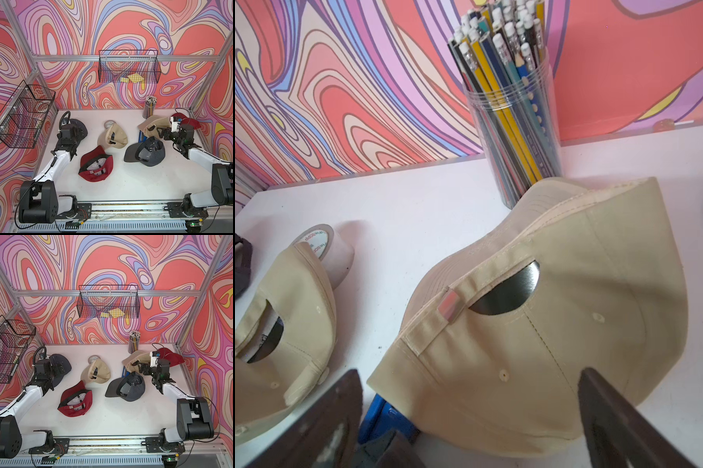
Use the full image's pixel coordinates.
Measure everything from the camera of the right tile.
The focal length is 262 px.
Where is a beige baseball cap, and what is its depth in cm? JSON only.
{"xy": [536, 324], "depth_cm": 23.0}
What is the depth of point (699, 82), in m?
0.316
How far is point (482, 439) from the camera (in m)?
0.175
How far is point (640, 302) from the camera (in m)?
0.165
